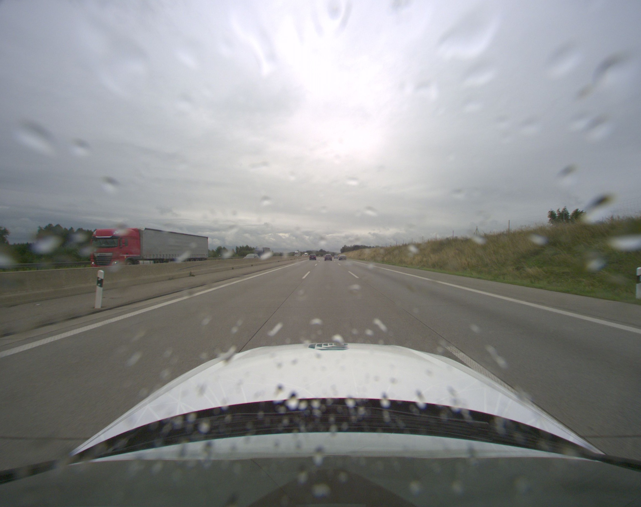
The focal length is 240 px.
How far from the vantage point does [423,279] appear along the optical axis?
45.4ft

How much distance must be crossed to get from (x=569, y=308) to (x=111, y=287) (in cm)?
1530

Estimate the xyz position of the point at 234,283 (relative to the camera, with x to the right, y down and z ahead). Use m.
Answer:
(-4.97, 1.68, 13.16)

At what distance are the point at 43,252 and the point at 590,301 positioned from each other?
7242 centimetres

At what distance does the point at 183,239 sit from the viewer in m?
31.1

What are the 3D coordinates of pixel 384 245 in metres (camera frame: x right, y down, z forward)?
(17.03, -1.71, 69.02)

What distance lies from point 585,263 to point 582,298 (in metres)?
7.74

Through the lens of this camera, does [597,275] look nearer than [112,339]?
No

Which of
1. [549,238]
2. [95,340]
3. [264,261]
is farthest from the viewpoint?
[264,261]

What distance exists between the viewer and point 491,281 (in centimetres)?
1229

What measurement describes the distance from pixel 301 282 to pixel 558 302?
33.6 feet

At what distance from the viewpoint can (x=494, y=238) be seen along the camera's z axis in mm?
22947

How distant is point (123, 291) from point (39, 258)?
2286 inches

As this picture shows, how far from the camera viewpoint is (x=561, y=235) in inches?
635

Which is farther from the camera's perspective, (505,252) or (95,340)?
(505,252)

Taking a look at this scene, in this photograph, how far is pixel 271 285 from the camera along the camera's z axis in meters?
11.9

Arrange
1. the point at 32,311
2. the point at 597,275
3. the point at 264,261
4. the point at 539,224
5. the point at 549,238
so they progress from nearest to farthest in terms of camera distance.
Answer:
the point at 32,311 → the point at 597,275 → the point at 549,238 → the point at 539,224 → the point at 264,261

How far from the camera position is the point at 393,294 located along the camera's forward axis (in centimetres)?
889

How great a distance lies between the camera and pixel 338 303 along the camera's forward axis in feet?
24.2

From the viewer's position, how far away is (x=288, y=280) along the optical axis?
14.0 m

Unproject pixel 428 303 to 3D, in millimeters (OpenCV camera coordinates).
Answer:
(3121, 1516, 7218)

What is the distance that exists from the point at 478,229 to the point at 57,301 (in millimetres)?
32226
